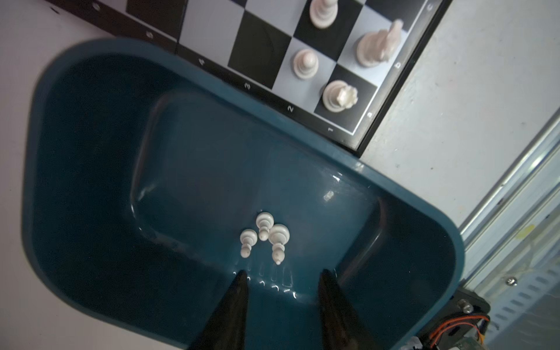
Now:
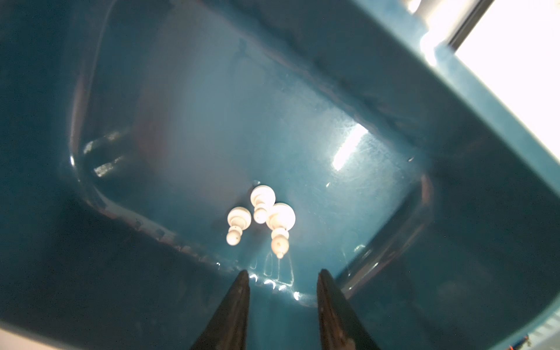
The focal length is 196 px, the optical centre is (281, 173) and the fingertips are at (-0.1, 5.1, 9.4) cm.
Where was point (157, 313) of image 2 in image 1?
[195, 310]
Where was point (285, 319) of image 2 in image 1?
[287, 316]
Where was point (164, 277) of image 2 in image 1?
[197, 285]
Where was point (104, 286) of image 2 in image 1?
[158, 292]
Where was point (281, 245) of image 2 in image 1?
[279, 255]
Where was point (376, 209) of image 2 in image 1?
[351, 225]
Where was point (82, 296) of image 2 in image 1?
[145, 299]
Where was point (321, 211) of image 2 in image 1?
[310, 228]
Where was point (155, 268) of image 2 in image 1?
[190, 279]
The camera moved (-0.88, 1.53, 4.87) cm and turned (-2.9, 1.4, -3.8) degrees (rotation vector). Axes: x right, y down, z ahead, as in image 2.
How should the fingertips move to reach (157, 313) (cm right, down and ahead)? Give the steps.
Same point in image 1: (195, 310)
Lens distortion: small
Corrected for the turn = (195, 310) rotated by (2.9, -1.4, 3.8) degrees = (184, 291)
Disparity in x = 184 - 157 = 27 px
Pixels from centre = 184 - 281 = -97 px
Depth = (focal length * move right - pixels from centre * move ahead) / disparity = (196 * (-0.88) - (-97) * 4.87) / 27 = (-172.48 - (-472.39)) / 27 = 299.91 / 27 = 11.1 cm
Right of the camera ~ -7.0 cm
Down from the camera ~ 7.4 cm
From the fingertips = (right, down, depth) - fingertips = (-7.0, 7.4, 11.1) - (-0.1, 5.1, 9.4) = (-6.9, 2.3, 1.7) cm
Would the fingertips close on that exact spot? no
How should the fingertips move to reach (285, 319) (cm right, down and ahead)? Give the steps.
Same point in image 1: (287, 316)
Lens distortion: small, but non-square pixels can throw off triangulation
Depth by eye ~ 15.1 cm
Right of the camera ~ 0.3 cm
Down from the camera ~ 10.6 cm
From the fingertips = (right, down, depth) - fingertips = (0.3, 10.6, 15.1) - (-0.1, 5.1, 9.4) = (0.4, 5.5, 5.7) cm
Would the fingertips close on that exact spot? no
